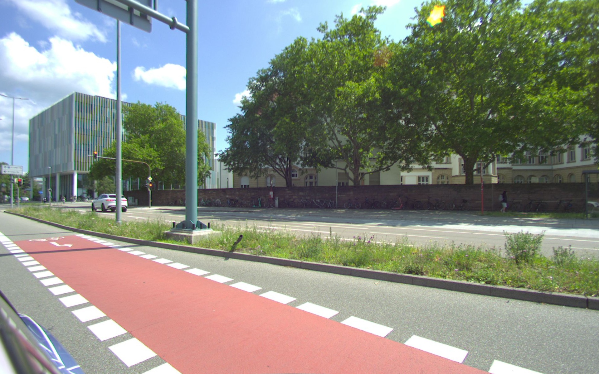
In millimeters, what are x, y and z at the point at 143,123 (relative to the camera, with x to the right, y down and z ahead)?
(-23531, -9492, 48578)

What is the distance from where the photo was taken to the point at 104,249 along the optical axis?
8158mm

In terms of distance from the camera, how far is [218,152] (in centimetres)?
3332

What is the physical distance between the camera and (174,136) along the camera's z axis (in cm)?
4457

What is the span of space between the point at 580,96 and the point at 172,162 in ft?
145

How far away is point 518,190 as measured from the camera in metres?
24.6

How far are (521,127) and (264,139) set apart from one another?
66.7ft

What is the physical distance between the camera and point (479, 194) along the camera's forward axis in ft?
83.6

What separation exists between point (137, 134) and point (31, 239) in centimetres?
4531

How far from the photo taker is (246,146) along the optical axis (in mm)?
30616

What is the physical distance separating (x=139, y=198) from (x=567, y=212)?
51.5m

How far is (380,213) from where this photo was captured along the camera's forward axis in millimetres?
24093

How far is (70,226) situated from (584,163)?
66731 millimetres

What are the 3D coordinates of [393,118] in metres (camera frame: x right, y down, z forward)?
(7.47, -4.95, 23.56)

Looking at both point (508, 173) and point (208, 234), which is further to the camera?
point (508, 173)

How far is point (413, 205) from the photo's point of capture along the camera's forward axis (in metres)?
27.1

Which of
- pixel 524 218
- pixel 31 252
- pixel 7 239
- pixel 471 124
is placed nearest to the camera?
pixel 31 252

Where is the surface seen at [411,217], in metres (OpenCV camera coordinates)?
(7.68, 1.99, 20.42)

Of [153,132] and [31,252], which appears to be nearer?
[31,252]

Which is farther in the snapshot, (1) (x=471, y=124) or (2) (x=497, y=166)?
(2) (x=497, y=166)

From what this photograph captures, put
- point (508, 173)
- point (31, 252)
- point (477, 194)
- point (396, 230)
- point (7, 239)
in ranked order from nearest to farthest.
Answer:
point (31, 252) < point (7, 239) < point (396, 230) < point (477, 194) < point (508, 173)

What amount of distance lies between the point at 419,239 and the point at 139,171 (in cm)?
4828

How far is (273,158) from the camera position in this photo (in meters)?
36.8
